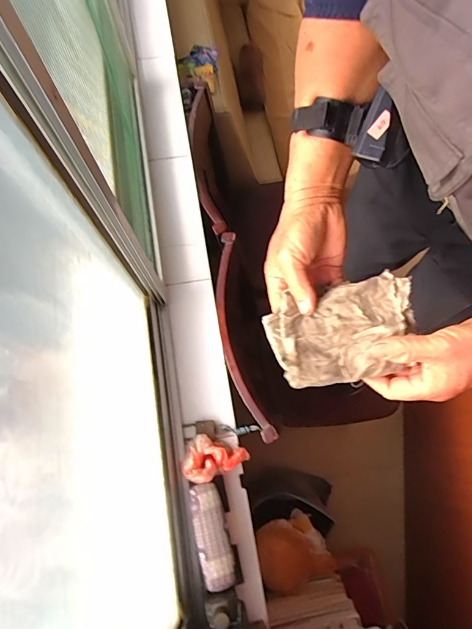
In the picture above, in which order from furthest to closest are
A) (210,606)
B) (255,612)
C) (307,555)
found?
(307,555) → (255,612) → (210,606)

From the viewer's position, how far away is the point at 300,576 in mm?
997

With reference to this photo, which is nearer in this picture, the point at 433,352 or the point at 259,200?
the point at 433,352

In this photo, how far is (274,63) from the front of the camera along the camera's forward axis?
154.5 centimetres

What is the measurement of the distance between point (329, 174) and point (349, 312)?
144 millimetres

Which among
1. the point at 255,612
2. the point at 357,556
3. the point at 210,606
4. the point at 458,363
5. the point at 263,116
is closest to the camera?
the point at 458,363

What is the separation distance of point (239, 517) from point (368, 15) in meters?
0.705

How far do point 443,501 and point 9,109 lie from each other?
4.136 feet

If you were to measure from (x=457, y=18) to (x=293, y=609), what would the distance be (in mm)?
1100

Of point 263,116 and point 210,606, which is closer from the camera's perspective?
point 210,606

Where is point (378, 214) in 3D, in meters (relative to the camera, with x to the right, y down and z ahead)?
(0.232, -0.162, 0.641)

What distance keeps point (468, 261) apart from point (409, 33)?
38.7cm

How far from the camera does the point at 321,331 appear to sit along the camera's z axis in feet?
1.345

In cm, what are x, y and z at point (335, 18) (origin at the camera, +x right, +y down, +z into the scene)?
(9.0, -26.5, 35.4)

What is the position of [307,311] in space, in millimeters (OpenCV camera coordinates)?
(76, -4, 420)

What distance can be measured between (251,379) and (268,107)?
42.44 inches

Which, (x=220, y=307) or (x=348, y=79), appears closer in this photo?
(x=348, y=79)

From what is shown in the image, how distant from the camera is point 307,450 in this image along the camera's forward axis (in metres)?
1.443

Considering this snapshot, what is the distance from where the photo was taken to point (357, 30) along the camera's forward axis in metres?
0.356

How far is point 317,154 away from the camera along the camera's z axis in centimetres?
39.5

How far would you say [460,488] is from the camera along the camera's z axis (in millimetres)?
1005

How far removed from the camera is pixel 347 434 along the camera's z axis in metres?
1.479

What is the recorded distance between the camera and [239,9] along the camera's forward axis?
5.254ft
